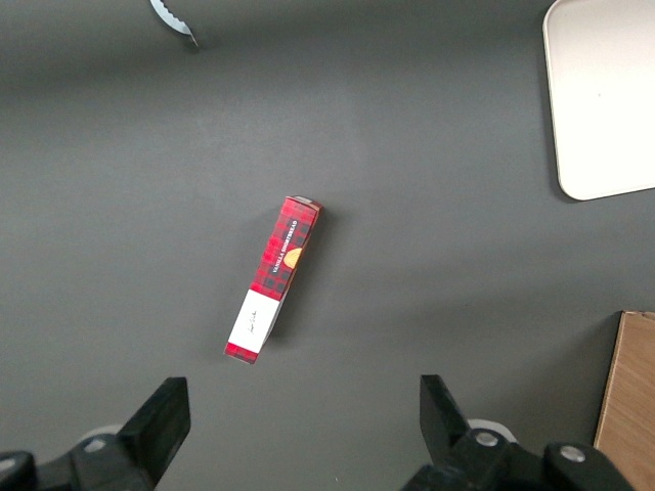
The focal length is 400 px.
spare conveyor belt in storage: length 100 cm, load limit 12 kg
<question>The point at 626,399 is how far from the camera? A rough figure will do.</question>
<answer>Around 543 mm</answer>
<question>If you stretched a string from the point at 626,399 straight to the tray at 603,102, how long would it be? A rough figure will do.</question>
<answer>Around 404 mm</answer>
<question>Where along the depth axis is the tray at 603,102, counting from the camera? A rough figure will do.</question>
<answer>Around 525 mm</answer>
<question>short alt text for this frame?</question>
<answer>Red plaid box on a grey surface</answer>
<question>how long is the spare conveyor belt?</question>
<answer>100 cm</answer>
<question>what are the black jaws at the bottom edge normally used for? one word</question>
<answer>Gripping</answer>
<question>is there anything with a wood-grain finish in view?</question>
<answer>Yes, at the right edge</answer>
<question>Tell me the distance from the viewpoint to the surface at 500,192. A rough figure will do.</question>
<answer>Around 543 mm</answer>
